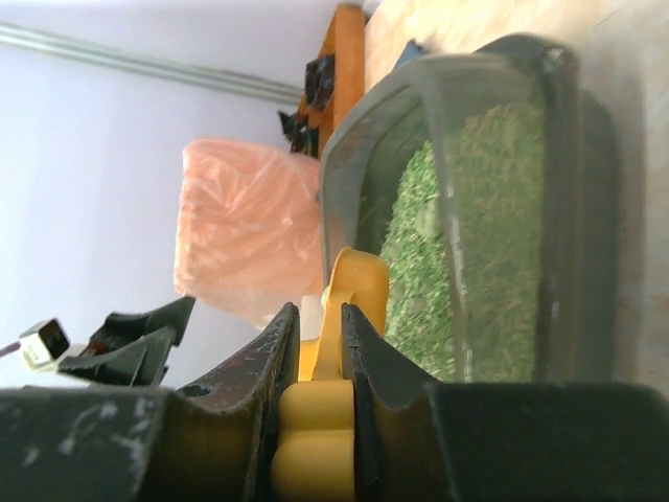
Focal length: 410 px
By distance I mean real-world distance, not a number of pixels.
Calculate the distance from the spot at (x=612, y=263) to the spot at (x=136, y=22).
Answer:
around 905 millimetres
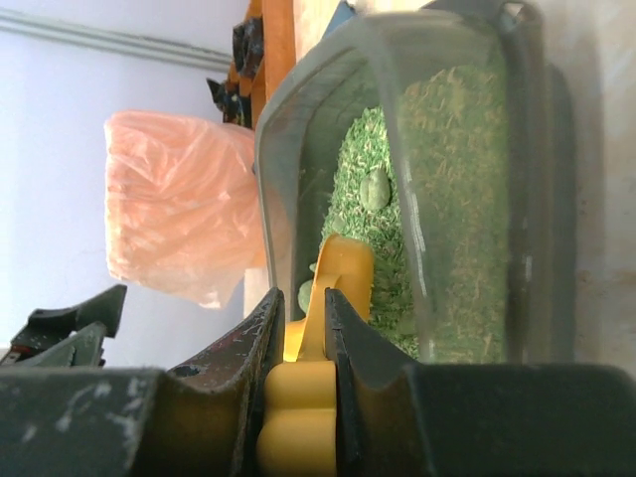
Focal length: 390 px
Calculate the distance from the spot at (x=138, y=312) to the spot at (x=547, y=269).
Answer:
around 861 millimetres
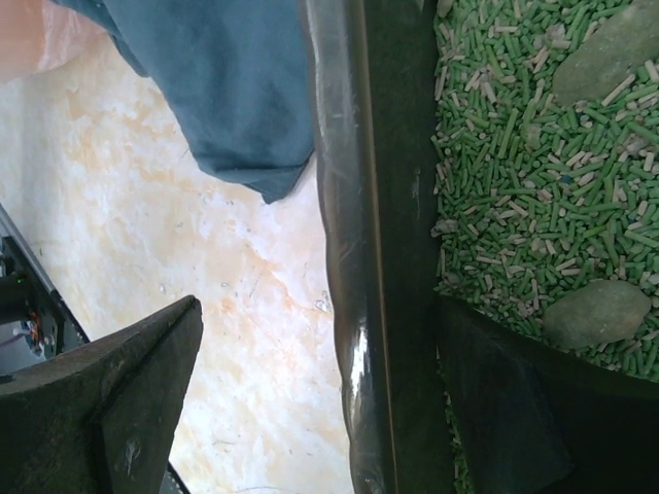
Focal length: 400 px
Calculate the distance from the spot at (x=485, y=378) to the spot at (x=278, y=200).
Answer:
around 152 millimetres
